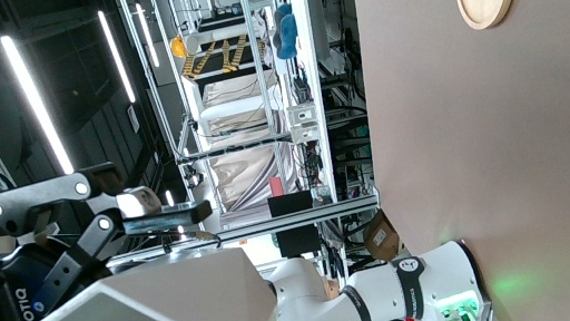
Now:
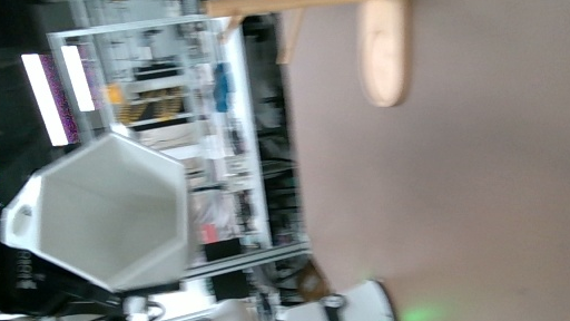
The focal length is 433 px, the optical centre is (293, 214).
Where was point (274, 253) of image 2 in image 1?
[341, 208]
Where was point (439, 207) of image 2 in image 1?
[550, 156]
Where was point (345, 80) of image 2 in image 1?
[426, 3]
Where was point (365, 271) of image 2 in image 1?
[445, 230]
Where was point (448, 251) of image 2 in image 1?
[560, 211]
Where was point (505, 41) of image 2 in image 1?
out of view
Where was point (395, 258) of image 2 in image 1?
[484, 216]
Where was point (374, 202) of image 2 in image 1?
[459, 151]
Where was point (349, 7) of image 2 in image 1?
out of view
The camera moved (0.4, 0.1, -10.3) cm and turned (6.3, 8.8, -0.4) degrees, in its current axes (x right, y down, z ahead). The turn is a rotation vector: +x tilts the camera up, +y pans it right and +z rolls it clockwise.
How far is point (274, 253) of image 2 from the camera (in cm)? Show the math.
Same point in image 1: (341, 208)
Lens distortion: small
With the camera's turn undone = (341, 208) rotated by (-6.3, -8.8, 0.4) degrees = (274, 256)
Parallax in y = 256 - 253 = 3 px, too small to triangulate
Depth by eye ~ 178.5 cm
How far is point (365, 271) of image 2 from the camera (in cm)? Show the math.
Same point in image 1: (445, 230)
Lens distortion: small
With the camera's turn undone = (445, 230) rotated by (-6.3, -8.8, 0.4) degrees = (374, 277)
Parallax in x = 374 - 365 = 9 px, too small to triangulate
Depth by eye ~ 110.9 cm
